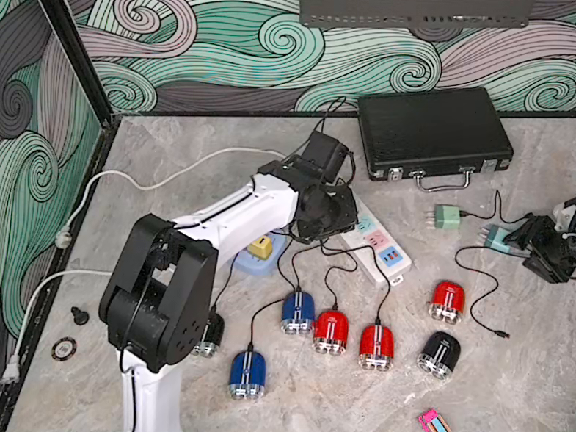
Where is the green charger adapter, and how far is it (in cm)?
(442, 216), 103.3 cm
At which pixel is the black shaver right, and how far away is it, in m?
(441, 353), 0.852 m
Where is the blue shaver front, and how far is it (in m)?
(246, 371), 0.834 m
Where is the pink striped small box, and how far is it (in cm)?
(433, 425), 78.5 cm
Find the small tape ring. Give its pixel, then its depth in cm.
(64, 349), 88.4 cm
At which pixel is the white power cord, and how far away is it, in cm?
(62, 239), 105.4 cm
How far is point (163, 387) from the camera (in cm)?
57.4
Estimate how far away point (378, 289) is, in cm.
95.3
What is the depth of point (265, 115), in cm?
124.3
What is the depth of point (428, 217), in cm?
105.2
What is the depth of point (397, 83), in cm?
123.0
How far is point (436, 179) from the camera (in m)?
1.107
